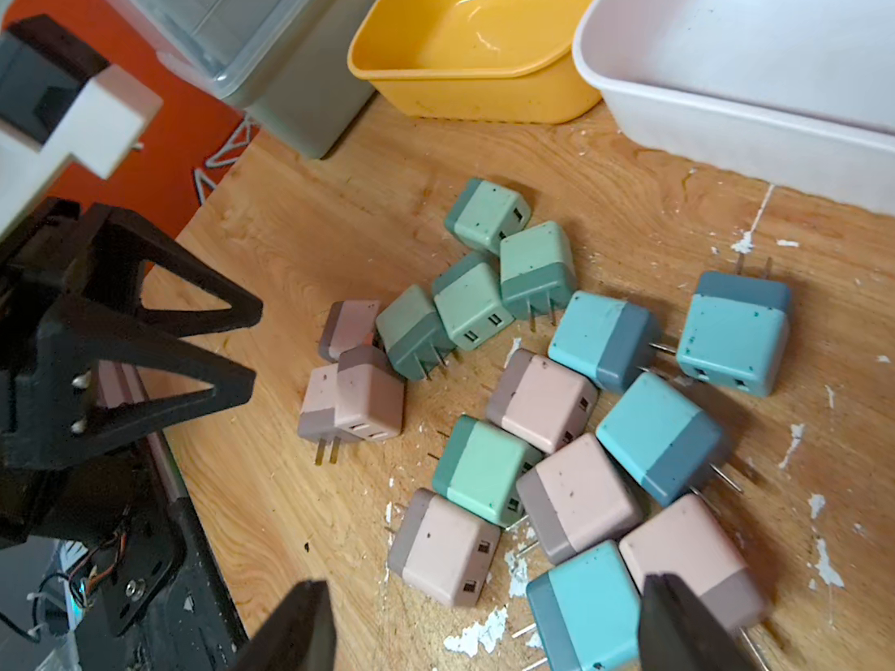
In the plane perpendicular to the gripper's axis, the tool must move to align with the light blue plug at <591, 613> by 1.6 inches to the right and 4.1 inches down.
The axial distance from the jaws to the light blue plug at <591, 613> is 2.8 inches.
